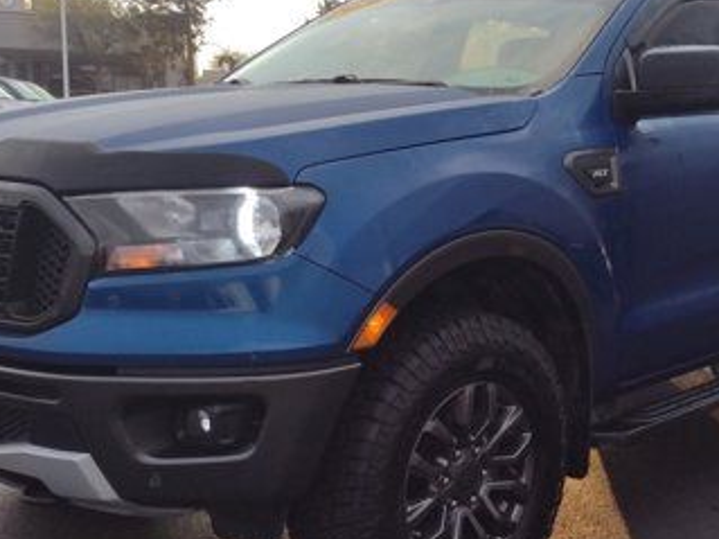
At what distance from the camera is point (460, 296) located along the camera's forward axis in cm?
285

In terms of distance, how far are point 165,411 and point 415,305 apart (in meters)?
0.66

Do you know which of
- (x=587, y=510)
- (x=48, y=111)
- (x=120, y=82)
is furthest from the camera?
(x=120, y=82)

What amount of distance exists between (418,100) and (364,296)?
2.29 feet

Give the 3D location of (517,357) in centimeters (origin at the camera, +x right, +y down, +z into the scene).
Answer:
(41, 23, 283)

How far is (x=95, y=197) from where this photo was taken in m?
2.49

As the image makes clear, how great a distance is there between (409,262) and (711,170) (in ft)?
4.64

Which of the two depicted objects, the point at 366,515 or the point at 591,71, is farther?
the point at 591,71

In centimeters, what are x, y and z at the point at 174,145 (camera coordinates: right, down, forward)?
(-41, -27, 253)

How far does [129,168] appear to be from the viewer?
2.48m

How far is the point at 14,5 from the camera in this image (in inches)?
2765

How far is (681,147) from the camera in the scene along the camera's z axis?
3.41 m

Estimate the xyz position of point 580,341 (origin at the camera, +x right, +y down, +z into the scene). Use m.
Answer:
(0.63, 0.21, 3.12)

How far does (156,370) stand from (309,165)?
1.84 feet

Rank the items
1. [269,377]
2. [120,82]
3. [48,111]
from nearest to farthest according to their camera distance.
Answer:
[269,377], [48,111], [120,82]

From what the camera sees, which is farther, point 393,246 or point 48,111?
point 48,111

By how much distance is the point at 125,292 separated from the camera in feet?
7.90

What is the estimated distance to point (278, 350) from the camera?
2.38 m

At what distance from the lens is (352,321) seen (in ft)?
8.09

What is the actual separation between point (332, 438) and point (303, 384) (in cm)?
21

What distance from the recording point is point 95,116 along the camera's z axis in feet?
9.55

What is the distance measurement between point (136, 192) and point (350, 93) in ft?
2.78

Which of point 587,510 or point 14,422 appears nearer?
point 14,422
